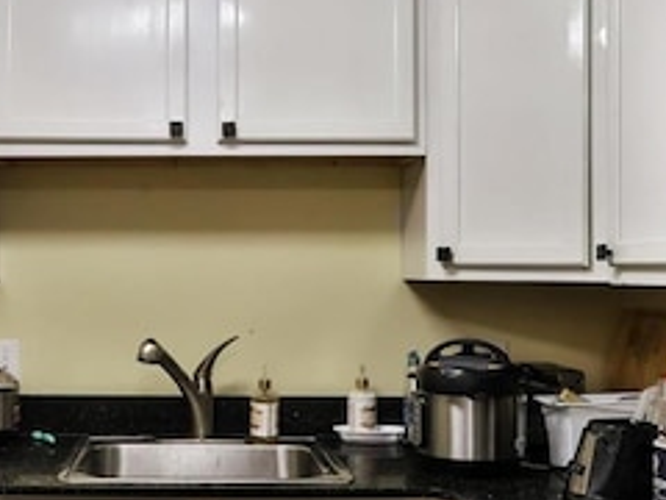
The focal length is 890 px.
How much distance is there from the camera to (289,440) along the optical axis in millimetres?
2437

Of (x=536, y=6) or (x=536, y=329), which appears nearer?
(x=536, y=6)

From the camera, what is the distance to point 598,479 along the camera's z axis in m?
1.79

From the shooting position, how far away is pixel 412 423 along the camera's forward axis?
2337 mm

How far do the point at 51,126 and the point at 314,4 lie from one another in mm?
743

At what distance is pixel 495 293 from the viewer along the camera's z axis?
2.65 meters

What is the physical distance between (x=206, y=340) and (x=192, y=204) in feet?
1.29

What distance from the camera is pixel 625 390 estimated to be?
101 inches

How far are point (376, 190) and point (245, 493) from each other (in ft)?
3.38

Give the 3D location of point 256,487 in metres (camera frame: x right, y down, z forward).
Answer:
(-0.17, 0.52, 1.92)

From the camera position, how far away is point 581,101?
2.20m

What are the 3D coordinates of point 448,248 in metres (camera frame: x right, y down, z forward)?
(0.28, 0.00, 2.33)

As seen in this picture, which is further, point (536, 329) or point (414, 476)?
point (536, 329)

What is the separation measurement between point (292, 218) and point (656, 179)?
39.6 inches

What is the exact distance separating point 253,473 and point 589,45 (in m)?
1.35

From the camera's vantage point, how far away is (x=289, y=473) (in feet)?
7.79

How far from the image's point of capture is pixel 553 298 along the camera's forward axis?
267cm

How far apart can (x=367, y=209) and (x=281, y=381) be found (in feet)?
1.81

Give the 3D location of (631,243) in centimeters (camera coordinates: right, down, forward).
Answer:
(62, -1, 202)

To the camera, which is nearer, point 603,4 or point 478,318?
point 603,4

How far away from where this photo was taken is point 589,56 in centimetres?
220
